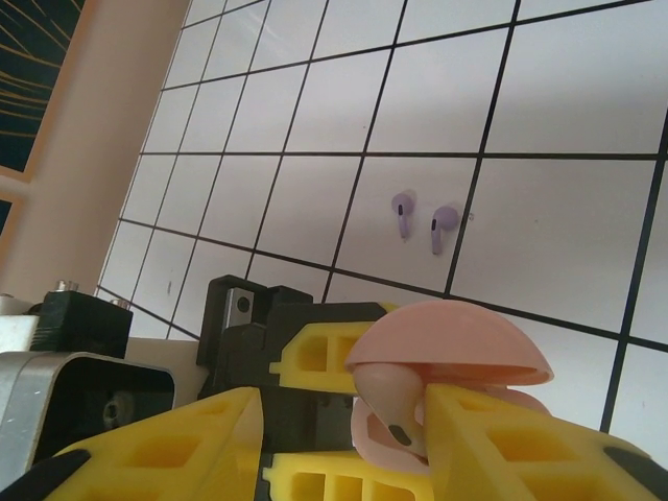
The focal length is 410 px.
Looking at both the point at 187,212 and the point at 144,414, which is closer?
the point at 144,414

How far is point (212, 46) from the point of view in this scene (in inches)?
21.61

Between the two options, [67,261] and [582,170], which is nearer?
[582,170]

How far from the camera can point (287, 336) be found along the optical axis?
0.13 m

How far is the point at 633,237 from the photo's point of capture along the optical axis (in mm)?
220

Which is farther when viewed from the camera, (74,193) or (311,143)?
(74,193)

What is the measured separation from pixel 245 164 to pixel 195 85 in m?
0.19

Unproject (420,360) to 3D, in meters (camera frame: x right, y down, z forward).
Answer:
(0.019, 0.023, 0.091)

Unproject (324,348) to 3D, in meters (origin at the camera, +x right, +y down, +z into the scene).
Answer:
(-0.003, 0.028, 0.126)

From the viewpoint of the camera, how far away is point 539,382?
0.09m

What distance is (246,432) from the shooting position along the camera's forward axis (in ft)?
0.26

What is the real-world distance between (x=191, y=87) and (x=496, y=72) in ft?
1.37

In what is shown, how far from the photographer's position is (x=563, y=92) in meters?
0.26

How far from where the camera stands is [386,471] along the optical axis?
10.6cm

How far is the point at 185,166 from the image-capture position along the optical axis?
1.693 feet

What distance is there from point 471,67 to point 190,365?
283 millimetres

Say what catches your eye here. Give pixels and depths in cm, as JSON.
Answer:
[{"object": "pink earbud", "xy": [395, 409], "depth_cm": 9.3}, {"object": "lid", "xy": [449, 350], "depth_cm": 9.0}]

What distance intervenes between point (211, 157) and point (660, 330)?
444mm
